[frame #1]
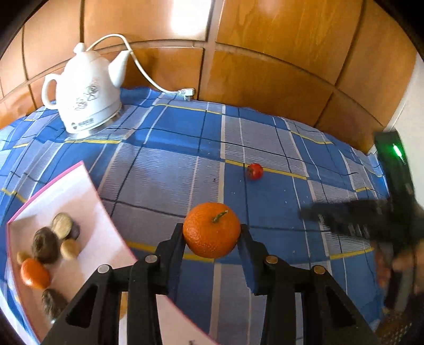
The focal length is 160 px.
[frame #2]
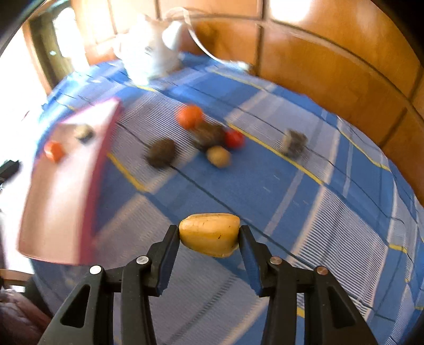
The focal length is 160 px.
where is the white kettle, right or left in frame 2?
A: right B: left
B

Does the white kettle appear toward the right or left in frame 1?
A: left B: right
A

